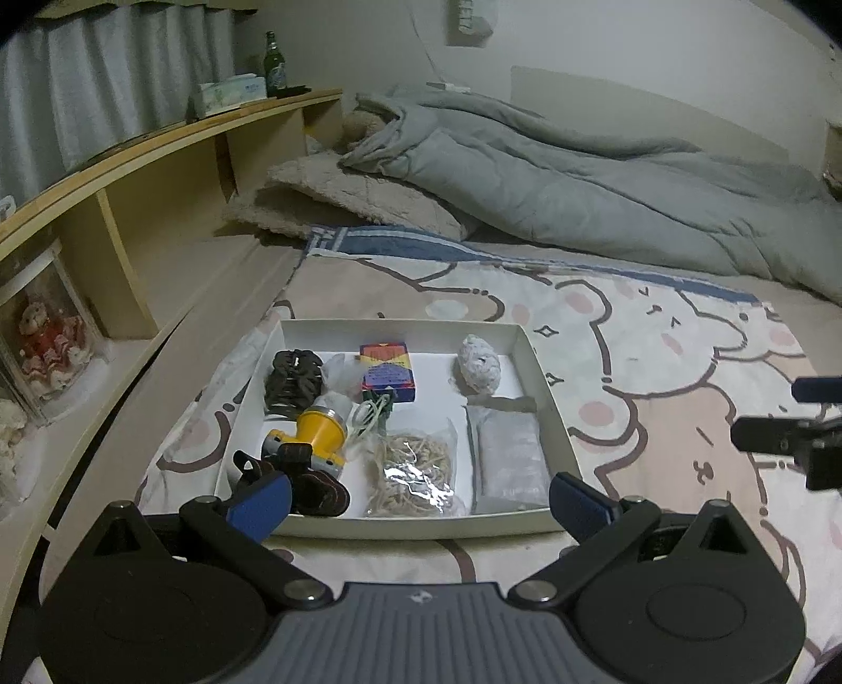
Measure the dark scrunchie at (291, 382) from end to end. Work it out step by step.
Physical span ≈ 7.8 cm
Endpoints: (286, 417), (302, 350)
Span in the image = √((302 − 286)² + (417 − 350)²) = 69 px
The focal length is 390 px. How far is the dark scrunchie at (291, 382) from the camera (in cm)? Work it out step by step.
Depth = focal length × physical span / span in the image = 390 × 7.8 / 69 = 44.1 cm
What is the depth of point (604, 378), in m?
0.48
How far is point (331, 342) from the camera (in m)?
0.50
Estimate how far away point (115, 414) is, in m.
0.44
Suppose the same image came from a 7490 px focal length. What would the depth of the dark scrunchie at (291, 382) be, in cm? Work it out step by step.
Depth = focal length × physical span / span in the image = 7490 × 7.8 / 69 = 846.7 cm
